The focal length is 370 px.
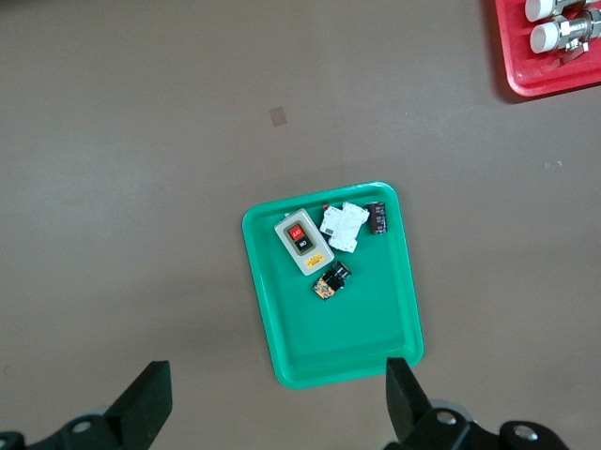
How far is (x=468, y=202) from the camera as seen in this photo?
0.622 meters

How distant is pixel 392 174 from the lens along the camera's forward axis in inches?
24.30

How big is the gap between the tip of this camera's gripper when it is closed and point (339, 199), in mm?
467

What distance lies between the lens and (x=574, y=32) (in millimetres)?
561

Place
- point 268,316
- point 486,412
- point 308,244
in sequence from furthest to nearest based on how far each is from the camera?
point 486,412 → point 268,316 → point 308,244

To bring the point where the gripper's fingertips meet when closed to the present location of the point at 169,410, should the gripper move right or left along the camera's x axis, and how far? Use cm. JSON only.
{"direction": "left", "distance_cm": 4.5}

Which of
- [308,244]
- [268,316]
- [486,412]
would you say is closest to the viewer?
[308,244]

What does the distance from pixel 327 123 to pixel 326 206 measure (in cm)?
14.1

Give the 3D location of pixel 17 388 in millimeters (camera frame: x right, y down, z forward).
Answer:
(-534, 299, 675)

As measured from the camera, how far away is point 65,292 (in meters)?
0.652

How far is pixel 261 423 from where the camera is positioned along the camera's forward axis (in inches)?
26.66

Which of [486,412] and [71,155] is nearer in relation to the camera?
[71,155]

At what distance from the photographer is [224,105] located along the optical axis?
1.991ft

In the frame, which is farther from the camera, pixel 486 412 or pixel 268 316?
pixel 486 412

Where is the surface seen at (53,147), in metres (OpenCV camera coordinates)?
(-0.430, -0.140, 0.620)

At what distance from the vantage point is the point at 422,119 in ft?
1.986

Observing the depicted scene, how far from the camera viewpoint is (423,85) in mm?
599

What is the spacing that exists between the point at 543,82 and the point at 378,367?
1.822 feet

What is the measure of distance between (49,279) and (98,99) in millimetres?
332

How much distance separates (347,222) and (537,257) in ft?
1.130

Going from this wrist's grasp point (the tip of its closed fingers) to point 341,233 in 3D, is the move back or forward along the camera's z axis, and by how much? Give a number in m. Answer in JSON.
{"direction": "forward", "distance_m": 0.433}

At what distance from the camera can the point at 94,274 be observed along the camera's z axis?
2.121 feet

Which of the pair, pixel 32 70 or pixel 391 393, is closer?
pixel 391 393

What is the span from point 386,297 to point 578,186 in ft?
1.242

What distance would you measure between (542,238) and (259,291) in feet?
1.634

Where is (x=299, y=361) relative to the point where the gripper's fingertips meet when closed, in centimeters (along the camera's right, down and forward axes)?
(0.2, 17.9, 49.7)

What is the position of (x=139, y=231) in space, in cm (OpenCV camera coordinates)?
(-28.7, 0.4, 63.6)
